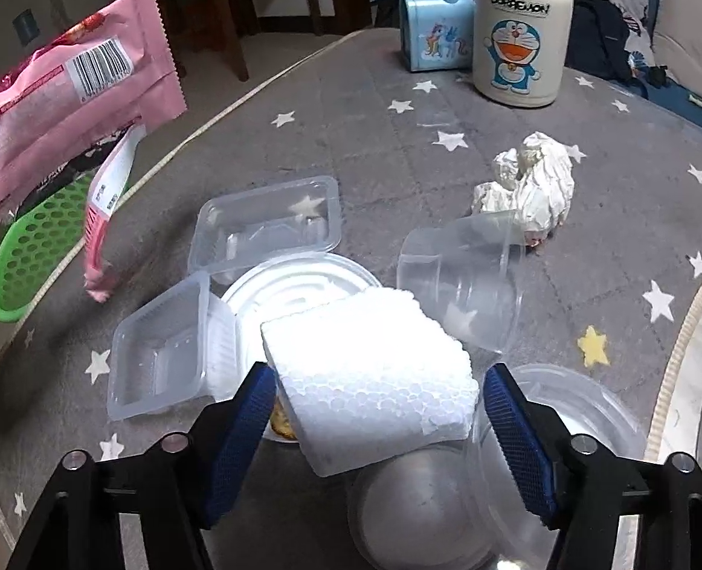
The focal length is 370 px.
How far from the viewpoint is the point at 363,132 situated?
28.5 centimetres

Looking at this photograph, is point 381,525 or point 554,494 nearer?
point 554,494

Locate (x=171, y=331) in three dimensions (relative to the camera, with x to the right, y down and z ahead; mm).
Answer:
(-106, 28, 202)

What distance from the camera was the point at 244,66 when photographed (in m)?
1.81

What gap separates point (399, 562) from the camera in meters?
0.12

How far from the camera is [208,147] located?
315 mm

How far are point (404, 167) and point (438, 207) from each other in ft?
0.15

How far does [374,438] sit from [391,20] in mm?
1233

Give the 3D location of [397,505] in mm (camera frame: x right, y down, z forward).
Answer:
(18, 93, 136)

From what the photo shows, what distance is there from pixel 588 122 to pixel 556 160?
0.17 m

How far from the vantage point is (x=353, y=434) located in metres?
0.11

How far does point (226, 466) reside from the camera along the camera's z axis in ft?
0.25

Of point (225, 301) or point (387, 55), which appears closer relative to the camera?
point (225, 301)

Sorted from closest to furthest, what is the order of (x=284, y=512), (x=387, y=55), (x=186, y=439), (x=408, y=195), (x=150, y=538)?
(x=150, y=538) < (x=186, y=439) < (x=284, y=512) < (x=408, y=195) < (x=387, y=55)

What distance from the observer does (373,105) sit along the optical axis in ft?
1.01

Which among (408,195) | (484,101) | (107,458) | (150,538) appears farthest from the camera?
(484,101)

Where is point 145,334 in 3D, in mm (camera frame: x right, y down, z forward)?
(-126, 31, 202)

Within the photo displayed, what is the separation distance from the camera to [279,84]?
36.5 centimetres

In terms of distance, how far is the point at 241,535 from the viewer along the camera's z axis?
0.14 meters

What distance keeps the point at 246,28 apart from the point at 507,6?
10.151ft

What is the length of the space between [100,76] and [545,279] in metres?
0.25

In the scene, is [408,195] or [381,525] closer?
[381,525]

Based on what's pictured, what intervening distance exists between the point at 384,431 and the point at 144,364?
16.2 centimetres
